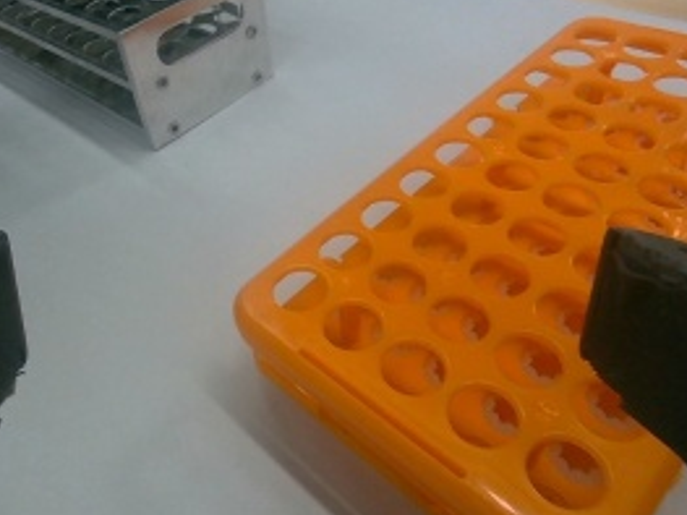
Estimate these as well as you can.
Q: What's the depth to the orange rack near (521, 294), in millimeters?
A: 184 millimeters
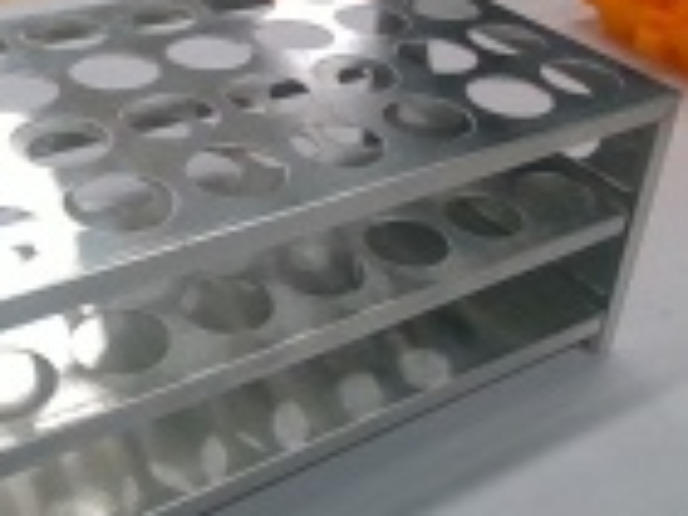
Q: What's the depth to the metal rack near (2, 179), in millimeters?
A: 185 millimeters
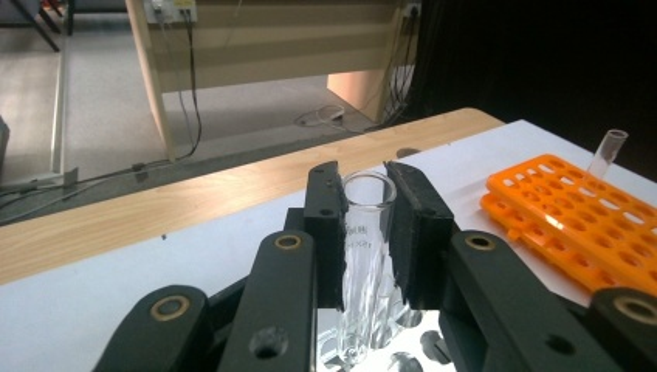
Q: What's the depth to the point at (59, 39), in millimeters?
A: 2836 millimeters
